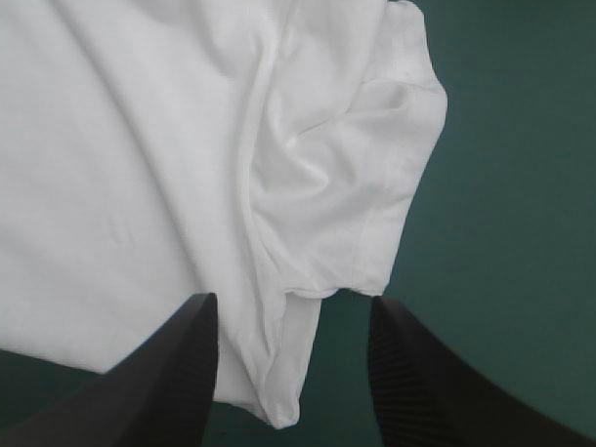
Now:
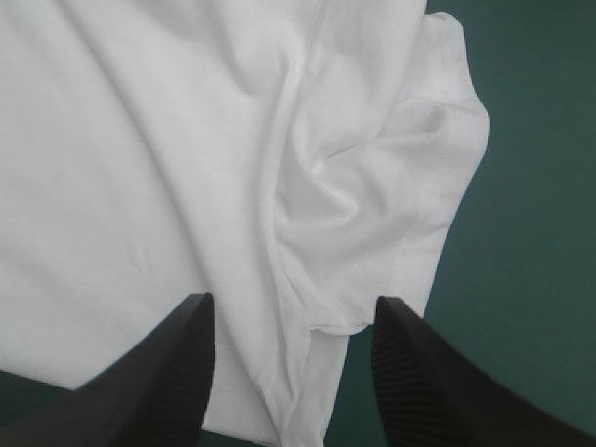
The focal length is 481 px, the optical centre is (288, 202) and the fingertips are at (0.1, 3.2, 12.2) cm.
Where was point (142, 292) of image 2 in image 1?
[123, 265]
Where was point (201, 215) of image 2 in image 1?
[181, 189]
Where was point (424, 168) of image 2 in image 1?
[389, 142]
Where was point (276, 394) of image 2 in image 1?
[253, 354]
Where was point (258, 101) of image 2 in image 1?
[235, 81]
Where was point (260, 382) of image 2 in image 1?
[238, 343]
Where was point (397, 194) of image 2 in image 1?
[364, 166]
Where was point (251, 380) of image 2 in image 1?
[230, 341]
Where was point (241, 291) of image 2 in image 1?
[220, 258]
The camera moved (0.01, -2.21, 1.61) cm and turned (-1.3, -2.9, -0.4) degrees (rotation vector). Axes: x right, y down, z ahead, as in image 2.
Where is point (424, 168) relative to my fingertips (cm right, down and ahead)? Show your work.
Match in image 1: (389, 142)
Lens distortion: small
Without the rotation = (389, 142) rotated by (1.3, 2.9, 0.4) degrees = (416, 131)
Parallax in y = 131 - 168 = -37 px
Pixels from centre = 131 - 202 = -71 px
Depth = (focal length × move down - pixels from centre × move ahead) / parallax = (481 × (-2.21) - (-71) × 1.61) / (-37) = (-1063.01 - (-114.31)) / (-37) = -948.7 / (-37) = 25.6 cm
Right of the camera = (x - centre x) × depth / focal length = (424 - 288) × 25.6 / 481 = 7.2 cm
Down from the camera = (y - centre y) × depth / focal length = (168 - 202) × 25.6 / 481 = -1.8 cm
Offset = (right, down, depth) - fingertips = (7.2, -1.8, 25.6) - (0.1, 3.2, 12.2) = (7.1, -5.0, 13.4) cm
Would closing now pinch that exact spot? no
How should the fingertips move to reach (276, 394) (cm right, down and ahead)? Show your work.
Match in image 1: (253, 354)
Lens distortion: small
Without the rotation = (253, 354) rotated by (1.3, 2.9, 0.4) degrees = (277, 342)
Parallax in y = 342 - 394 = -52 px
Pixels from centre = 342 - 202 = 140 px
Depth = (focal length × move down - pixels from centre × move ahead) / parallax = (481 × (-2.21) - 140 × 1.61) / (-52) = (-1063.01 - 225.4) / (-52) = -1288.41 / (-52) = 24.8 cm
Right of the camera = (x - centre x) × depth / focal length = (276 - 288) × 24.8 / 481 = -0.6 cm
Down from the camera = (y - centre y) × depth / focal length = (394 - 202) × 24.8 / 481 = 9.9 cm
Offset = (right, down, depth) - fingertips = (-0.6, 9.9, 24.8) - (0.1, 3.2, 12.2) = (-0.7, 6.7, 12.6) cm
Would closing now pinch that exact spot? no
